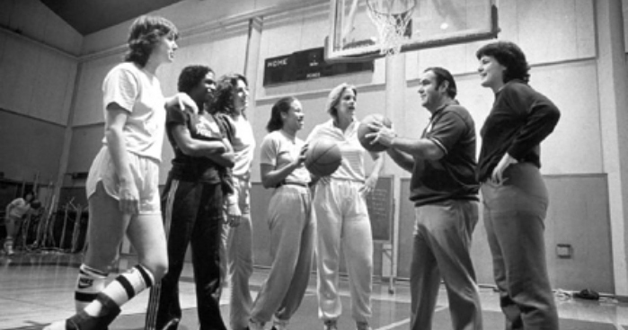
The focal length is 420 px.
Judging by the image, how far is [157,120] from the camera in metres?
2.08

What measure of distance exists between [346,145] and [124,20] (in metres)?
12.9

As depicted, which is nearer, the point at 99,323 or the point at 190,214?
the point at 99,323

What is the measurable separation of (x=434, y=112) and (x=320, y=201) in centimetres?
105

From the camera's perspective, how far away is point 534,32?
754 cm

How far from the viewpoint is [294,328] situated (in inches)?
123

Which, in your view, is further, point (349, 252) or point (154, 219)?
point (349, 252)

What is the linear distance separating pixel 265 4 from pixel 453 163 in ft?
30.7

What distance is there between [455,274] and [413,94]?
21.8 ft

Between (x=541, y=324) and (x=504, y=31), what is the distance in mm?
7100

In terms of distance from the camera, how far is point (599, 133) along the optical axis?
22.4 ft

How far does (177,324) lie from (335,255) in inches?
44.1

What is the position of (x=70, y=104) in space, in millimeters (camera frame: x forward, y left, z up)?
(14344, 8266, 2044)

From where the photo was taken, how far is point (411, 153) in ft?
7.52

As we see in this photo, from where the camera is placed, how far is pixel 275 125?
3256 millimetres

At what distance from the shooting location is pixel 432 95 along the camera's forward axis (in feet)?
8.38

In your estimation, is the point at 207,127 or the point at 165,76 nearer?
the point at 207,127

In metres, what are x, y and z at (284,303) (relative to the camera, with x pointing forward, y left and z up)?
(2.90, 0.20, -0.95)

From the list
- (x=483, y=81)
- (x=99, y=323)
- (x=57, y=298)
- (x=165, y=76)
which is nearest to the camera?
(x=99, y=323)

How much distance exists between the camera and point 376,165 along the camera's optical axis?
3561 mm

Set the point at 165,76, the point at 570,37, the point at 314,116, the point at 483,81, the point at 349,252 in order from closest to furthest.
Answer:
the point at 483,81 < the point at 349,252 < the point at 570,37 < the point at 314,116 < the point at 165,76

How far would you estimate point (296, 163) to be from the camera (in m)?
2.86

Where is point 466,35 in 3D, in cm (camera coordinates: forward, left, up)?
(592, -214, 181)
